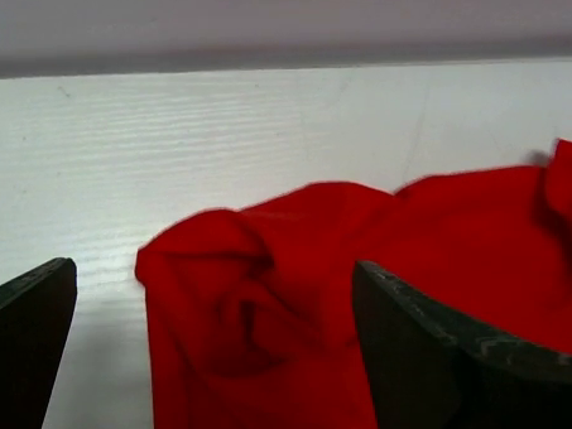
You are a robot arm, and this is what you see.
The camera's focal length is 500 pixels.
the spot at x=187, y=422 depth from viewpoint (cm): 22
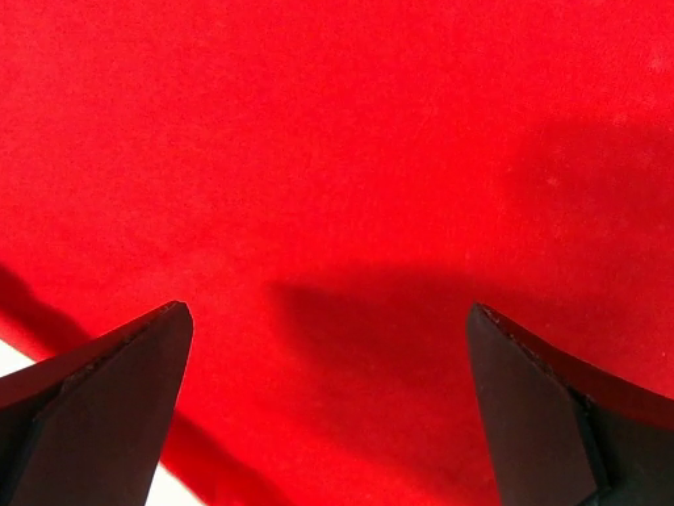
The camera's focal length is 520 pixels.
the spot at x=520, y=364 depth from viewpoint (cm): 10
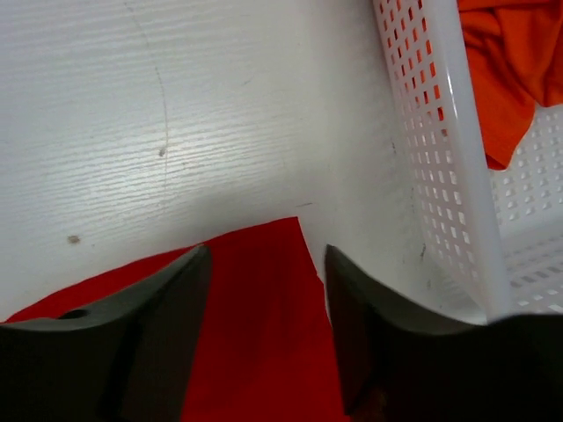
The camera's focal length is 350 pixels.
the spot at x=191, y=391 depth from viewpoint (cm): 22
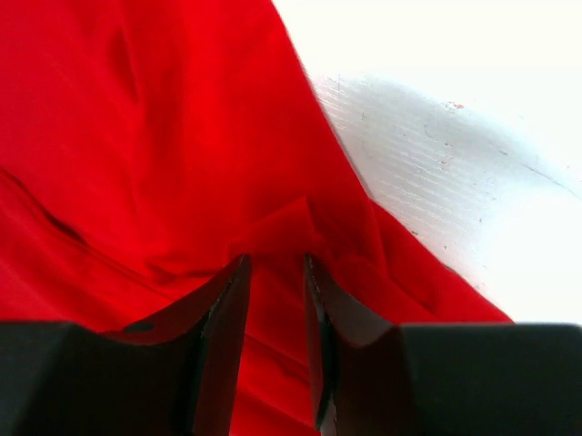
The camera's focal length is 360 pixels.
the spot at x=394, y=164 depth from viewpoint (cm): 14
